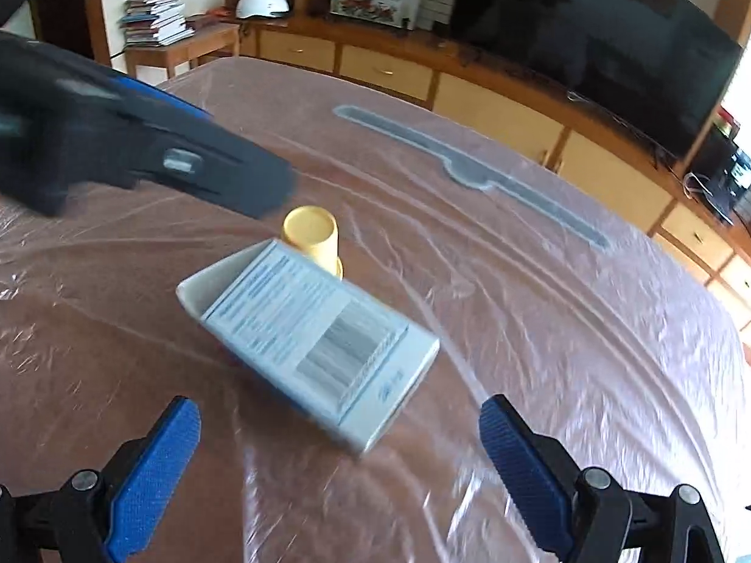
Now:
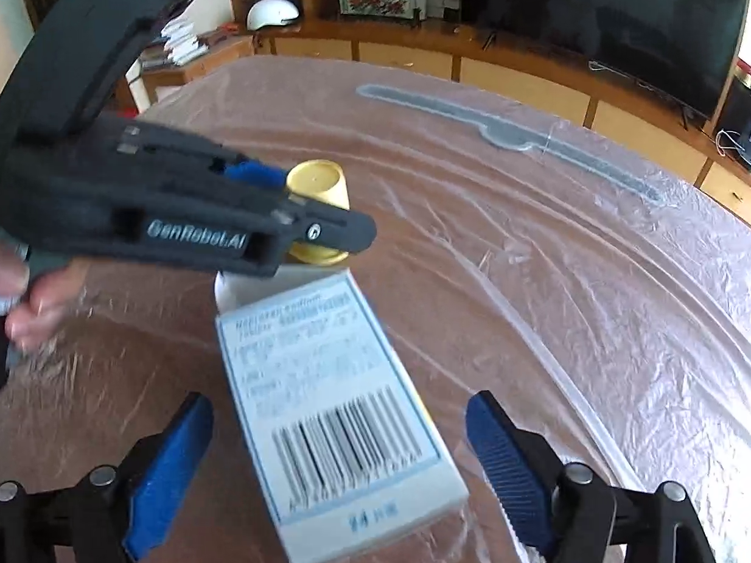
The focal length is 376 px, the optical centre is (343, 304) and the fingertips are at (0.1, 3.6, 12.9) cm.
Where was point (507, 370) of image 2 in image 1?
[441, 395]
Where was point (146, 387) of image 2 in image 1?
[121, 382]
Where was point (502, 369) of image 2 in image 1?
[437, 394]
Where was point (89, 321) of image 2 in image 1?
[64, 314]
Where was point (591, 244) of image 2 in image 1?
[532, 286]
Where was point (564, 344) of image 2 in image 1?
[493, 376]
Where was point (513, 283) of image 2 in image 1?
[454, 317]
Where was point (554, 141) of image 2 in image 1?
[514, 181]
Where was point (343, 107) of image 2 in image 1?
[320, 127]
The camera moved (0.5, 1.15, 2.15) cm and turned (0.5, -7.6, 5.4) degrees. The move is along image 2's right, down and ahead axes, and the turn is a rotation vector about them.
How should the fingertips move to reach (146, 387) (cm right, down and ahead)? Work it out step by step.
In image 1: (121, 382)
Lens distortion: too large to triangulate
Depth ≈ 14.6 cm
Right of the camera ≈ -8.6 cm
Down from the camera ≈ 3.6 cm
Offset = (right, down, depth) - fingertips = (-8.6, 3.6, 14.6) - (0.1, 3.6, 12.9) = (-8.7, 0.0, 1.7) cm
If I closed now, would that point be between the fingertips? no
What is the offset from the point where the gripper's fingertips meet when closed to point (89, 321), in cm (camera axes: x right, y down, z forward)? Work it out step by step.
In image 1: (64, 314)
Lens distortion: too large to triangulate
Depth ≈ 16.8 cm
Right of the camera ≈ -13.6 cm
Down from the camera ≈ 0.9 cm
Offset = (right, down, depth) - fingertips = (-13.6, 0.9, 16.8) - (0.1, 3.6, 12.9) = (-13.7, -2.7, 3.9) cm
If I closed now, would that point be between the fingertips? no
